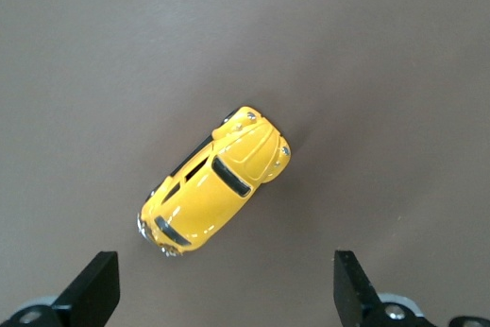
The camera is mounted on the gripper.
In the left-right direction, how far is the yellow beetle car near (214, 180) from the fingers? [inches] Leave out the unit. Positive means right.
-0.4

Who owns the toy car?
I can't tell from the photo who owns it.

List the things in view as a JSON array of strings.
["yellow toy car", "black gripper fingers", "grey surface"]

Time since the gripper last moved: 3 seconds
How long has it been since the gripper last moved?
It has been 3 seconds since the gripper last moved.

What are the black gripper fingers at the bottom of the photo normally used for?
They are normally used for grasping and holding objects.

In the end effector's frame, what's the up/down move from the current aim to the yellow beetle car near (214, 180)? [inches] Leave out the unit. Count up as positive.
+1.0

